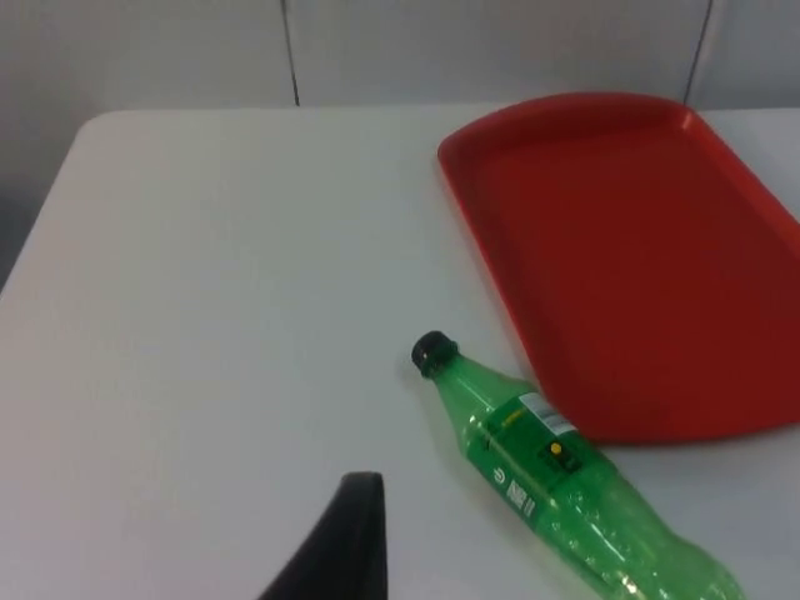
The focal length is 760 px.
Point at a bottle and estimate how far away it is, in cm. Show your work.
Pixel: (568, 493)
Edge pixels: (528, 525), (599, 451)
Span in the image = √((599 − 528)² + (525 − 451)²) = 103 px
Real span ≈ 5.7 cm
Distance from the camera = focal length × real span ÷ span in the image = 760 × 5.7 ÷ 103 = 42.1 cm
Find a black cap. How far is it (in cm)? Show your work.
Pixel: (434, 349)
Edge pixels: (415, 364), (448, 338)
Span in the image = √((448 − 415)² + (364 − 338)²) = 42 px
Real span ≈ 2.7 cm
Distance from the camera = focal length × real span ÷ span in the image = 760 × 2.7 ÷ 42 = 48.9 cm
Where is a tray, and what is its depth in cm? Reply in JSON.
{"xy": [643, 256], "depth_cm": 61.1}
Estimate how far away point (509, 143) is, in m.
0.710
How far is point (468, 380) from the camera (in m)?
0.478
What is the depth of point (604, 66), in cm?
74.9
